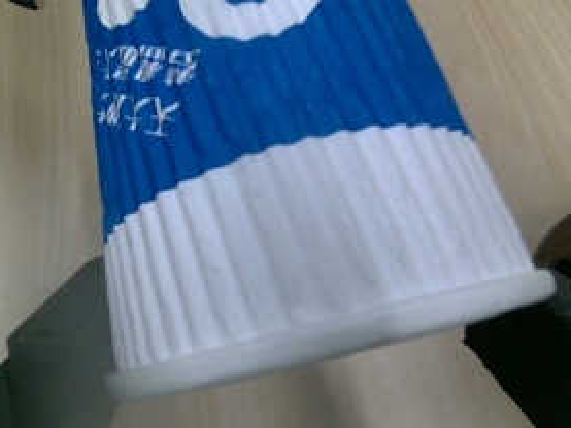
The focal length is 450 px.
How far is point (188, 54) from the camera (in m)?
0.06
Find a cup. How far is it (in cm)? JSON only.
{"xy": [293, 225], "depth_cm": 5.5}
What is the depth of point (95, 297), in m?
0.07
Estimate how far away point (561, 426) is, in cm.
7.3
